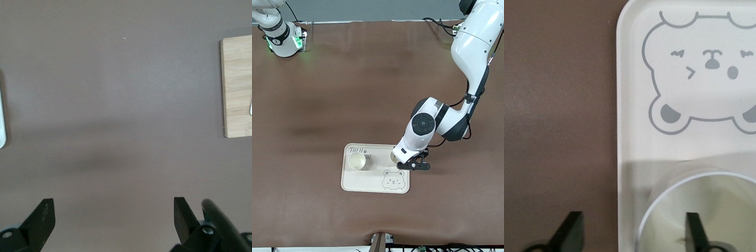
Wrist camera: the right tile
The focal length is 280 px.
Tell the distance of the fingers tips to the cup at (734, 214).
81 mm

